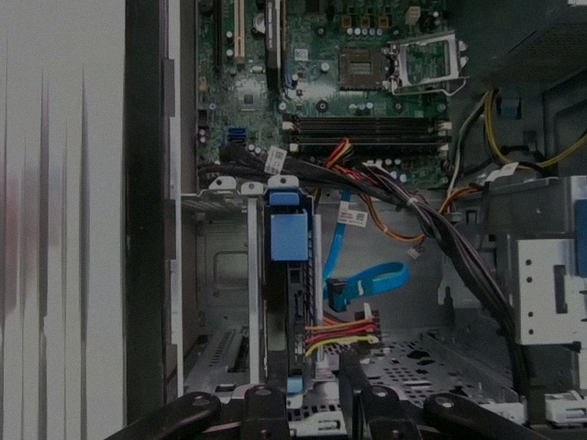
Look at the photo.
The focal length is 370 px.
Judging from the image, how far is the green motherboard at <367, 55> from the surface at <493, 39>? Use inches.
Approx. 4.3 inches
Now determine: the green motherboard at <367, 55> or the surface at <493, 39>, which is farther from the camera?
The green motherboard at <367, 55>
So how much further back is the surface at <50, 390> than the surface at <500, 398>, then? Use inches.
Approx. 4.7 inches
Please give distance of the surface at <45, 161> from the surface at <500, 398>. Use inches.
Approx. 16.9 inches
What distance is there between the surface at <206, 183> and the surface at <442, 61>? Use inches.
Approx. 10.2 inches
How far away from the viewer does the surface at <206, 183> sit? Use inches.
Approx. 13.3 inches
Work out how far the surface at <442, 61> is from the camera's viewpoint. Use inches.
Approx. 14.0 inches
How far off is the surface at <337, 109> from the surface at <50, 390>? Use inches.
Approx. 15.4 inches
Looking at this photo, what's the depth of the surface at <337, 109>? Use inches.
Approx. 13.9 inches
